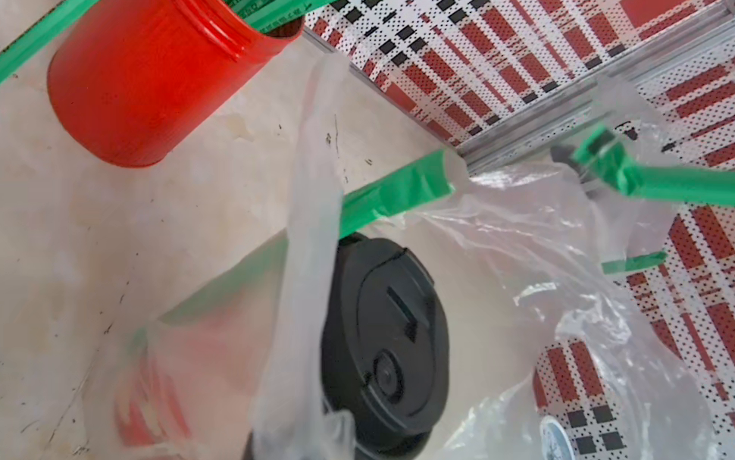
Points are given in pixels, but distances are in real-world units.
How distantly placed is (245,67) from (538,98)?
71.9 centimetres

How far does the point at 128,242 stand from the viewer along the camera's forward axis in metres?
0.327

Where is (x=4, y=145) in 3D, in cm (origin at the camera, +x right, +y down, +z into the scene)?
(-22.2, -4.8, 27.7)

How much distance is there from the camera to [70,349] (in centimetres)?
27.4

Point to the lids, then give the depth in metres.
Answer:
(385, 347), 0.198 metres

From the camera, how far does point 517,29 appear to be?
77.0cm

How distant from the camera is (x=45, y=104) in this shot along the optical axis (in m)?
0.306

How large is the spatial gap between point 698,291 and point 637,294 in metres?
0.065

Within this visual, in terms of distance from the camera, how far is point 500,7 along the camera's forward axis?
729 mm

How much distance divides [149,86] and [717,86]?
2.606ft

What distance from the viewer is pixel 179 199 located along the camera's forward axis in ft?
1.229

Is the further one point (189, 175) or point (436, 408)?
point (189, 175)

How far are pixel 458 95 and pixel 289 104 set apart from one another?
40.6 centimetres

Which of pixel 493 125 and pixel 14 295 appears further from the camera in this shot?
pixel 493 125

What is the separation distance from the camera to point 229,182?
0.426m

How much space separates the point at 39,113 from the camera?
30.2 cm

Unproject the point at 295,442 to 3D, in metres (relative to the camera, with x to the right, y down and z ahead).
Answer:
(-0.013, 0.033, 0.089)

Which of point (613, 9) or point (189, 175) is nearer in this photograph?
point (189, 175)
